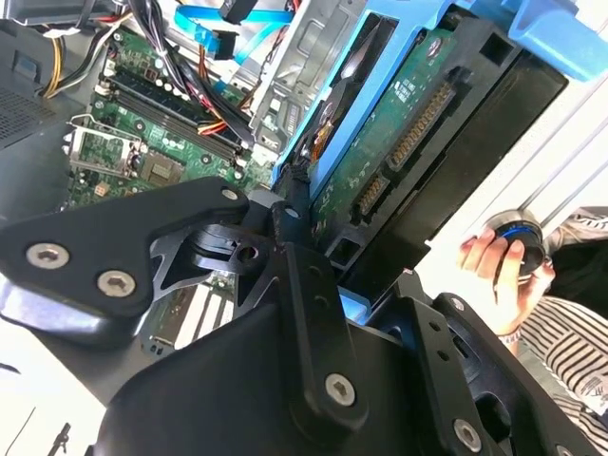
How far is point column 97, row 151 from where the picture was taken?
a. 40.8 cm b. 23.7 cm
a. 40.8 cm

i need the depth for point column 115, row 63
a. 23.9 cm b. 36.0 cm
b. 36.0 cm

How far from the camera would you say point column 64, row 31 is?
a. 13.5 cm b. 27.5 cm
b. 27.5 cm

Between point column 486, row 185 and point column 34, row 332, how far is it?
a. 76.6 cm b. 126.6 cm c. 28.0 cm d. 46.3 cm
d. 46.3 cm

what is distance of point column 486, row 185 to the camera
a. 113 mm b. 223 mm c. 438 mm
c. 438 mm

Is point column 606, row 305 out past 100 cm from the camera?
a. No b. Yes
a. No

